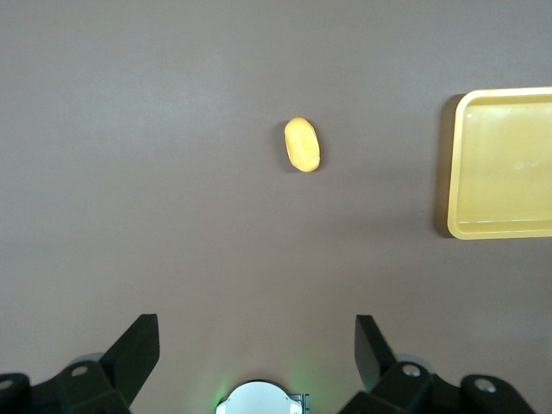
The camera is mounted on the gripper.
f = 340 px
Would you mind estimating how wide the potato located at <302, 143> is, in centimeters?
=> ~5.2 centimeters
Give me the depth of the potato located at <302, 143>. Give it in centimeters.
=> ~53.9 centimeters
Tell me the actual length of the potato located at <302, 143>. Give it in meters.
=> ~0.090 meters
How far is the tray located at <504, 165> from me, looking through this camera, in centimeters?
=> ~59.4 centimeters
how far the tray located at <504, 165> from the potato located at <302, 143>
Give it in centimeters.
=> ~37.2 centimeters
